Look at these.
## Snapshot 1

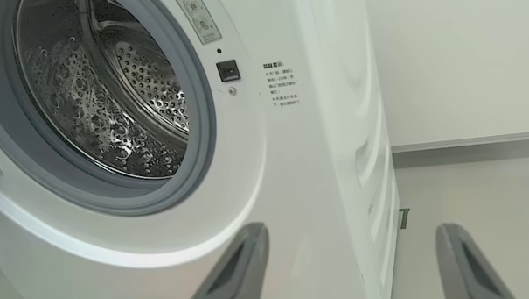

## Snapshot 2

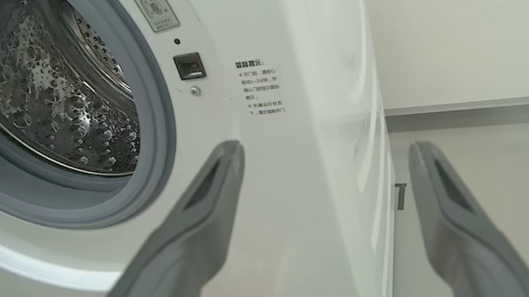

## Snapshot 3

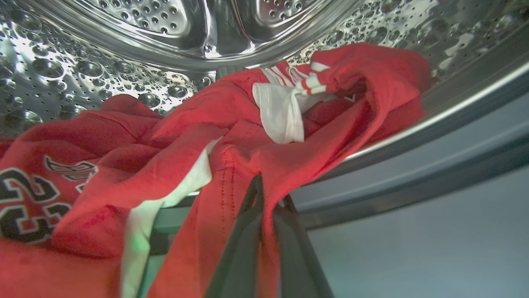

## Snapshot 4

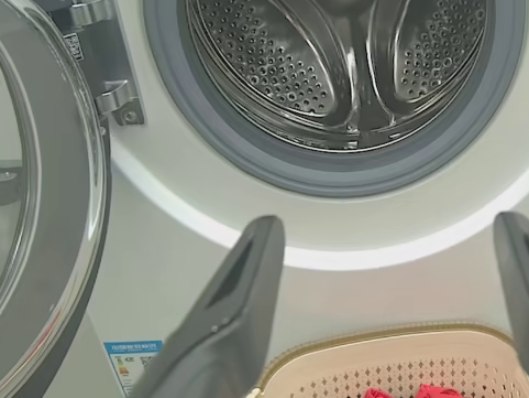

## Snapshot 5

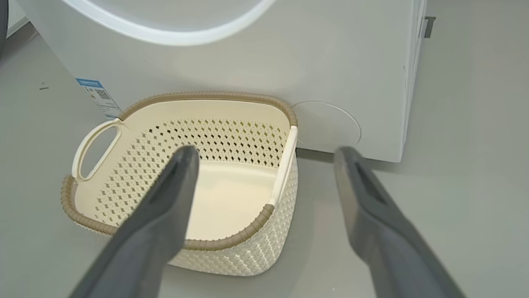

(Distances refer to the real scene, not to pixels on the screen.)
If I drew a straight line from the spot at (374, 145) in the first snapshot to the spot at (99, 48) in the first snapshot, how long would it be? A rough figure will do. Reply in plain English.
It's about 423 millimeters.
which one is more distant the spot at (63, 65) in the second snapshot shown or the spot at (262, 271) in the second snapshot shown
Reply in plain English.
My answer is the spot at (63, 65) in the second snapshot shown.
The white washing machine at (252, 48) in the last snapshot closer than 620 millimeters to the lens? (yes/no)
yes
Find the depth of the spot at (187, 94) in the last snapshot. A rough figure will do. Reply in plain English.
Looks like 481 millimeters.
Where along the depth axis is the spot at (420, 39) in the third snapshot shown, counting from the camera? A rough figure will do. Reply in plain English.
That's 243 millimeters.
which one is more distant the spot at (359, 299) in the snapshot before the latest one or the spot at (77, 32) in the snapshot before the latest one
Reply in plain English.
The spot at (359, 299) in the snapshot before the latest one is further away.
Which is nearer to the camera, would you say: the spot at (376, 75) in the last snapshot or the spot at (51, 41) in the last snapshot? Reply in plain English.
The spot at (376, 75) in the last snapshot sits closer.
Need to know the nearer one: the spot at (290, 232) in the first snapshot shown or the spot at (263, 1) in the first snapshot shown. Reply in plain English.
Going with the spot at (263, 1) in the first snapshot shown.
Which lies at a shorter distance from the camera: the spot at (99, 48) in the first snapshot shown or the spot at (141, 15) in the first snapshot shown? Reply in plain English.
Going with the spot at (141, 15) in the first snapshot shown.
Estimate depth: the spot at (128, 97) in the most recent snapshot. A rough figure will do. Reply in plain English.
The camera is 582 millimeters from the spot at (128, 97) in the most recent snapshot.
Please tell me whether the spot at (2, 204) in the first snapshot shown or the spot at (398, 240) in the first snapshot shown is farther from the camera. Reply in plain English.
The spot at (398, 240) in the first snapshot shown, by depth.
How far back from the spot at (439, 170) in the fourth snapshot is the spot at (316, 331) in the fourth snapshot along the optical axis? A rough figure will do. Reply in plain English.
Roughly 93 millimeters.
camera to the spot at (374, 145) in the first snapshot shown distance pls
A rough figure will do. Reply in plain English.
Roughly 661 millimeters.
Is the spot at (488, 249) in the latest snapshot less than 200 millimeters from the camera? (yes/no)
no
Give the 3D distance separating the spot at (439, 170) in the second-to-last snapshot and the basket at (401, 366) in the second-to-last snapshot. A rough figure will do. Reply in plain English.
My estimate is 215 millimeters.
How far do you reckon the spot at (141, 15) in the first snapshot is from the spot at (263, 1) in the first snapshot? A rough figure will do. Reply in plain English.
Just about 121 millimeters.
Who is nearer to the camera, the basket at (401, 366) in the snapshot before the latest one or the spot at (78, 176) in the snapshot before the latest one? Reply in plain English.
The nearer one is the spot at (78, 176) in the snapshot before the latest one.
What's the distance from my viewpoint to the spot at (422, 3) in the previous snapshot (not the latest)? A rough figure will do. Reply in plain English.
690 millimeters from the camera.
